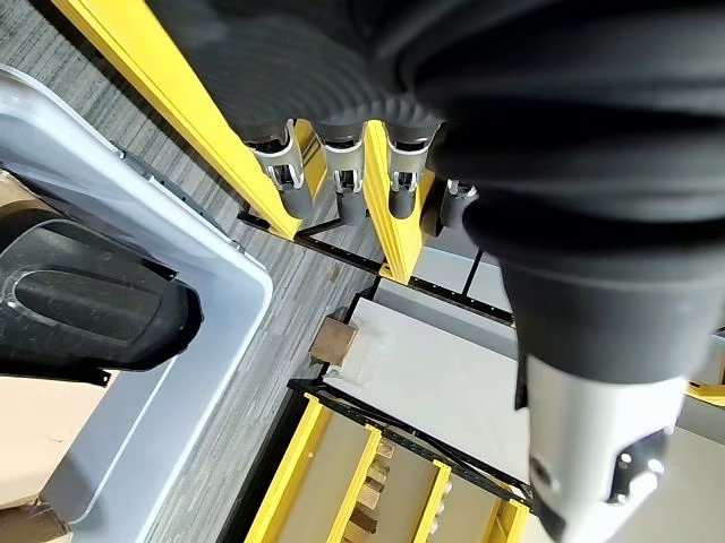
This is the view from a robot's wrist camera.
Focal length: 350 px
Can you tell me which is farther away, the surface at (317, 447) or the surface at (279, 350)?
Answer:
The surface at (317, 447).
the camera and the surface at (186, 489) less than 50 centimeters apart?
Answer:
No.
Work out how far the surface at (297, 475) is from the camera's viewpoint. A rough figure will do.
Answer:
Approximately 142 centimeters.
